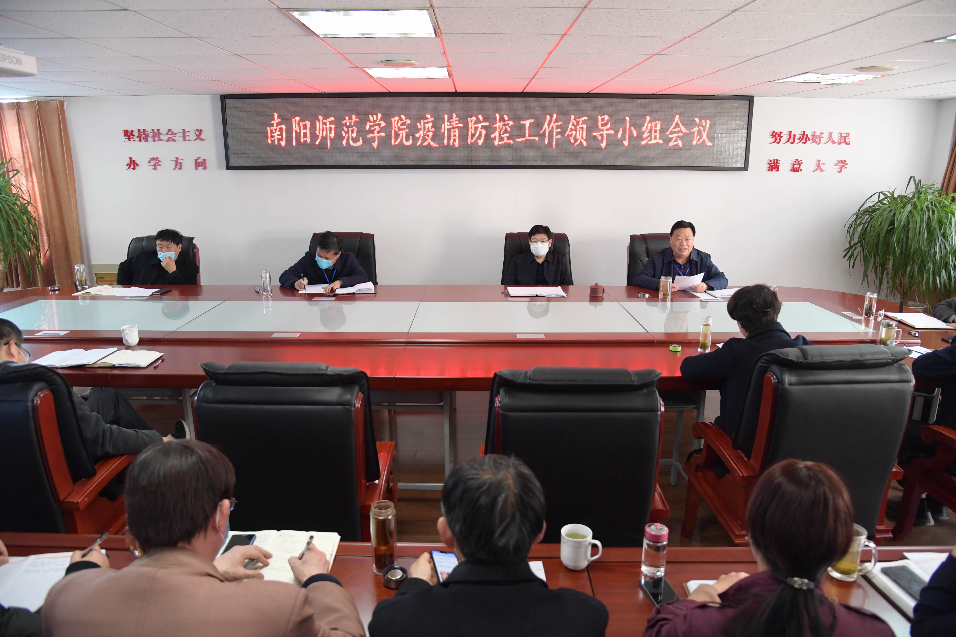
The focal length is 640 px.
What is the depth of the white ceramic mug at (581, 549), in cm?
169.1
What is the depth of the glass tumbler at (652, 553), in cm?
166.3
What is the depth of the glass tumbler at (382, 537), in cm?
153.6
